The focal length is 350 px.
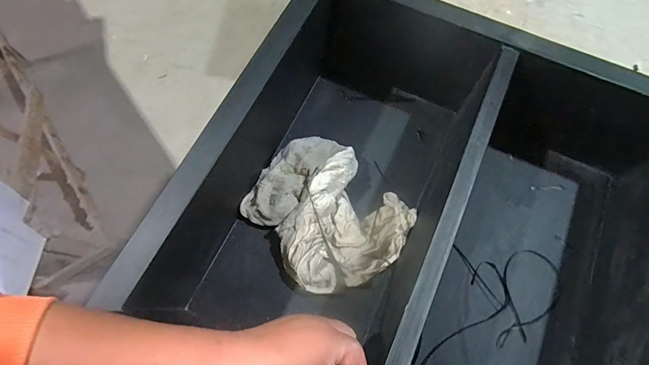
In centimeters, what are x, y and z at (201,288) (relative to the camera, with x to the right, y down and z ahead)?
(-16.8, 14.5, 47.4)

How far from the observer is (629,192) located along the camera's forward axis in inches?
19.15

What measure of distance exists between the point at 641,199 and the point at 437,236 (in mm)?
334

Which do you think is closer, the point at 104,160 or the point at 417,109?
the point at 417,109

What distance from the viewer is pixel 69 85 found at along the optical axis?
5.025 feet

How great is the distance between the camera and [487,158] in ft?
1.781

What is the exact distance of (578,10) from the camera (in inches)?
26.03

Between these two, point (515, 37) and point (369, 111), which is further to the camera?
point (369, 111)

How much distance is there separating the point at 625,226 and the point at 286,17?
526 mm

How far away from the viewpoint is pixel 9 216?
54.2 cm

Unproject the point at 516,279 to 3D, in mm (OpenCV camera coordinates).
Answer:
(269, 136, 486)

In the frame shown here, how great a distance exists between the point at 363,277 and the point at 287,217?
133 mm

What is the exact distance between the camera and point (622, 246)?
18.02 inches

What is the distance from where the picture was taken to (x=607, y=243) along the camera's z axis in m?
0.484

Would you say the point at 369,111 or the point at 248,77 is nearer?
the point at 248,77

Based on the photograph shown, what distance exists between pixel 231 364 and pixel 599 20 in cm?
82.4

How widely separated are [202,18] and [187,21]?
0.226 feet

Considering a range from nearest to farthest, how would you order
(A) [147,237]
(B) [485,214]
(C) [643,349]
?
(A) [147,237], (C) [643,349], (B) [485,214]

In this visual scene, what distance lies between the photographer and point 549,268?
492 millimetres

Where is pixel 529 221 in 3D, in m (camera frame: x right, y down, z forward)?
(0.305, 0.058, 0.515)

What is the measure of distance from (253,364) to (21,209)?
1.822ft

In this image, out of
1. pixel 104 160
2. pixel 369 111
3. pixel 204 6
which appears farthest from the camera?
pixel 204 6

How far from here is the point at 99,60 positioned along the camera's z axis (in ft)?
5.198
